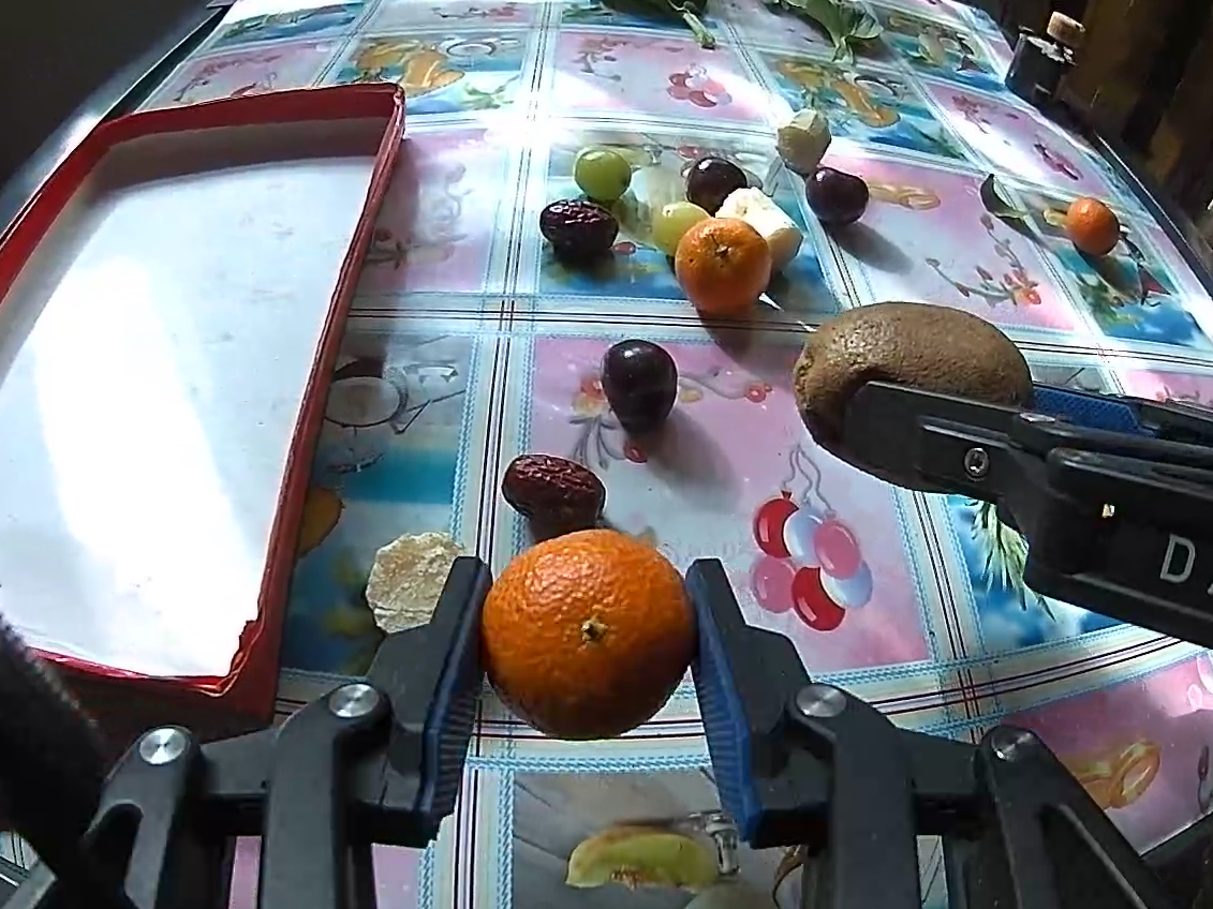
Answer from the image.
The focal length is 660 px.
1. If the robot kept only the right half of the image, would the kiwi still be visible?
a. no
b. yes
b
2. If the kiwi is the target, which direction of camera turn would worsen the aim, left or right?
a. right
b. left
b
3. Is the part of the red-rimmed white tray at x=98, y=451 lost if only the left half of the frame is kept?
a. yes
b. no
b
4. After applying np.flipud to the image, which would appear higher, the mandarin at x=586, y=621 or the kiwi?
a. the mandarin
b. the kiwi
a
